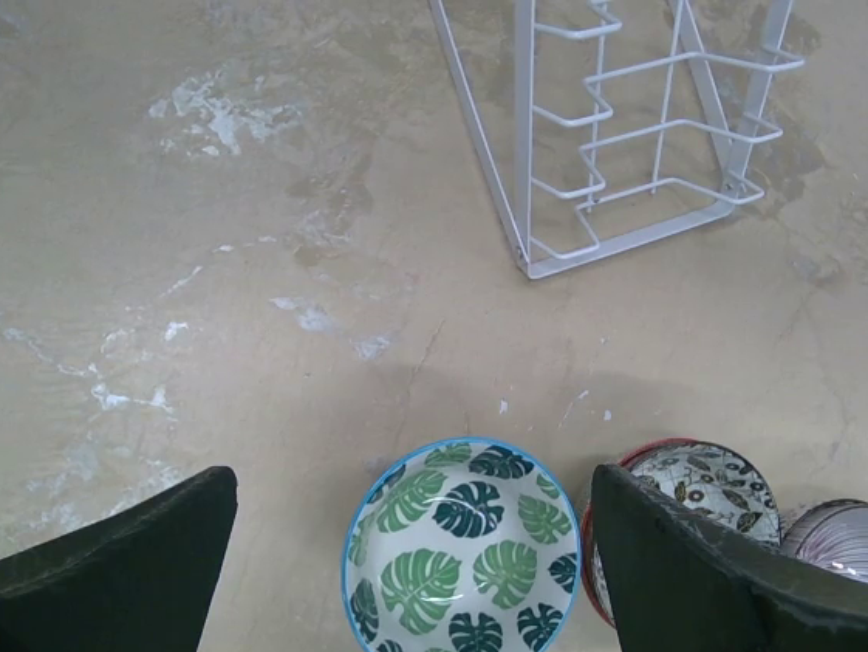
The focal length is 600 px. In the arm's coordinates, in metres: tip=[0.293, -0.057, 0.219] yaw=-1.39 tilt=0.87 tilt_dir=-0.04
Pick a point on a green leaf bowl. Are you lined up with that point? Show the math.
Green leaf bowl: pixel (463, 553)
Going straight down, the gripper lands at: (338, 425)
Offset right in the image ≈ 0.066 m
Offset up in the image ≈ -0.071 m
Image right, in the arm's axes = (cos(yaw), sin(yaw)) = (cos(-1.39), sin(-1.39)) = (0.180, -0.984)
Image up, in the arm's axes = (-sin(yaw), cos(yaw)) = (0.984, 0.180)
Move = offset right * image right + offset up * image up = 0.066 * (0.180, -0.984) + (-0.071) * (0.984, 0.180) = (-0.058, -0.078) m
New position = tip + move = (0.293, -0.057) + (-0.058, -0.078) = (0.235, -0.135) m
Length of the move = sqrt((-0.058)^2 + (-0.078)^2) = 0.097 m
Lined up (within 0.02 m)? 0.097 >= 0.02, so no
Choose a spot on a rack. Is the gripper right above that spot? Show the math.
Rack: pixel (735, 161)
Going straight down, the gripper lands at: (338, 425)
Offset right in the image ≈ 0.248 m
Offset up in the image ≈ 0.164 m
Image right, in the arm's axes = (cos(yaw), sin(yaw)) = (cos(-1.39), sin(-1.39)) = (0.180, -0.984)
Image up, in the arm's axes = (-sin(yaw), cos(yaw)) = (0.984, 0.180)
Move = offset right * image right + offset up * image up = 0.248 * (0.180, -0.984) + 0.164 * (0.984, 0.180) = (0.206, -0.215) m
New position = tip + move = (0.293, -0.057) + (0.206, -0.215) = (0.499, -0.272) m
Length of the move = sqrt(0.206^2 + (-0.215)^2) = 0.298 m
Lined up (within 0.02 m)? 0.298 >= 0.02, so no
